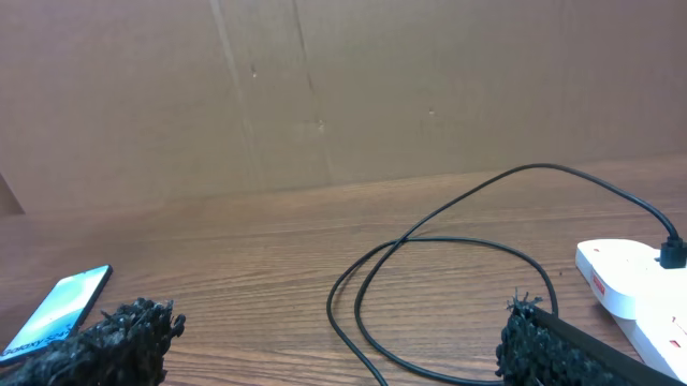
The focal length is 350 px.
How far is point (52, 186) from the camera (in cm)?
81.2
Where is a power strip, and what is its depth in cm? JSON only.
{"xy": [638, 288], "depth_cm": 25.6}
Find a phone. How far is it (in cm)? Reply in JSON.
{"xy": [56, 321], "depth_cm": 42.3}
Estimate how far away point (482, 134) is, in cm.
57.5
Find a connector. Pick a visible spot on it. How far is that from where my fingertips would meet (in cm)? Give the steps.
Where the fingertips would meet: at (339, 319), depth ~ 9.5 cm
Connector: at (673, 248), depth ~ 24.9 cm
Ahead = object depth - fingertip depth = 24.9 - 9.5 = 15.4 cm
Right of the fingertips ~ 24.1 cm
Down from the fingertips ~ 0.6 cm
Distance = sqrt(ahead**2 + right**2 + down**2) = sqrt(15.4**2 + 24.1**2 + 0.6**2) = 28.6 cm
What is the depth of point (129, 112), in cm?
68.8
